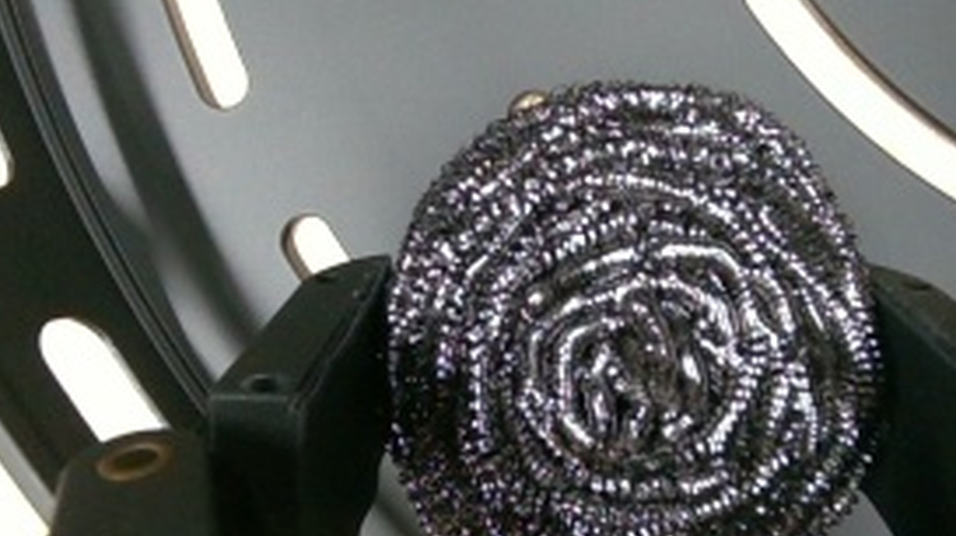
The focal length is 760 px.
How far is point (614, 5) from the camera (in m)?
0.115
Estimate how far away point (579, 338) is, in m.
0.069
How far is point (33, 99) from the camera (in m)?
0.118
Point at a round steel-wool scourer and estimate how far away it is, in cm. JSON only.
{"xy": [635, 355], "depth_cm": 6.8}
